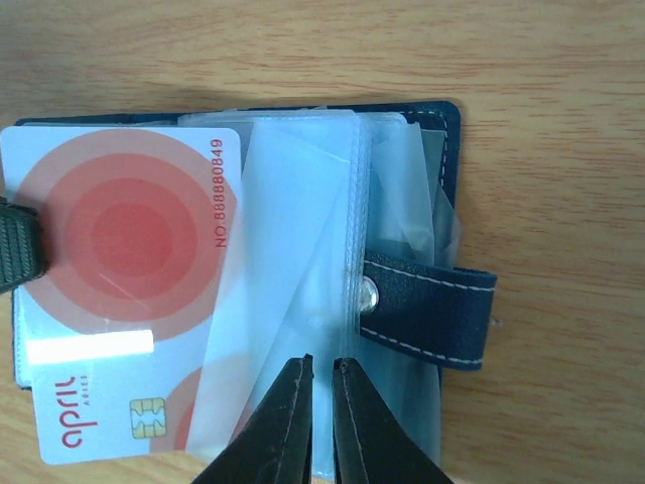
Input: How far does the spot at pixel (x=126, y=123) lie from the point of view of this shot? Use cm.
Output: 12.9 centimetres
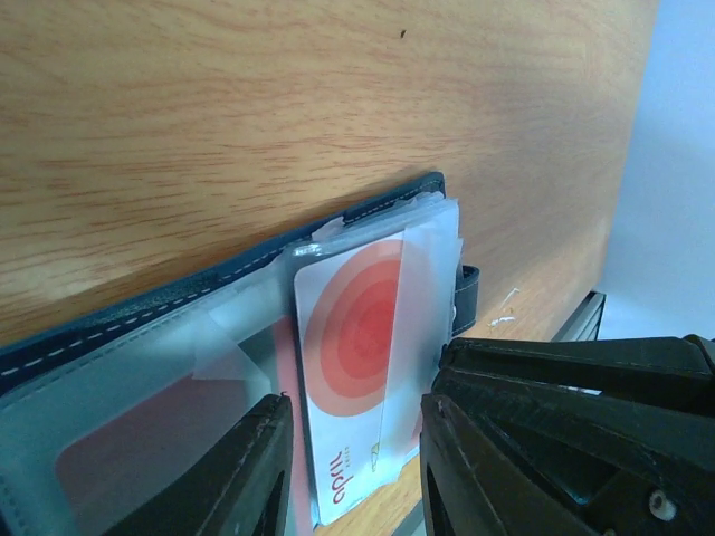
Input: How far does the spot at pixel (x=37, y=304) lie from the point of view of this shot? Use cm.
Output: 6.9 centimetres
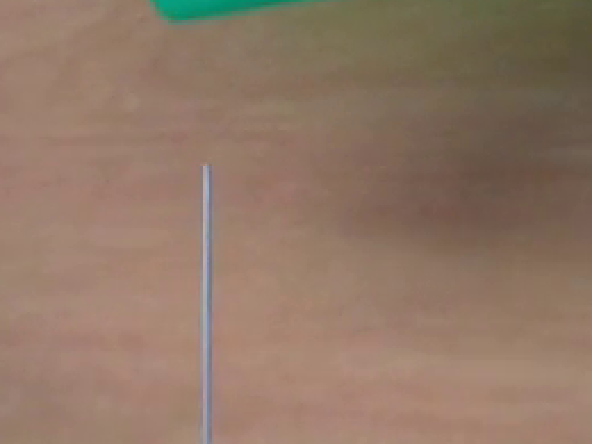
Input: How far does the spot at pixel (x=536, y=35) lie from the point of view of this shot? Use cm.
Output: 22.8 centimetres
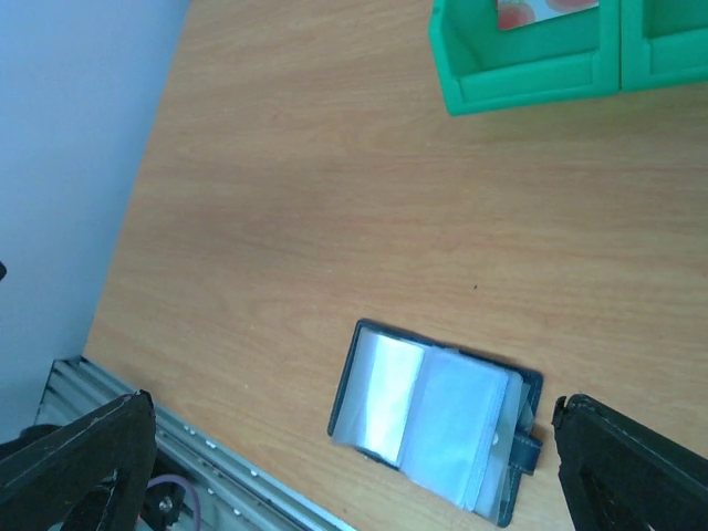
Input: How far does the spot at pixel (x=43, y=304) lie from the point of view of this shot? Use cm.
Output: 69.6 centimetres
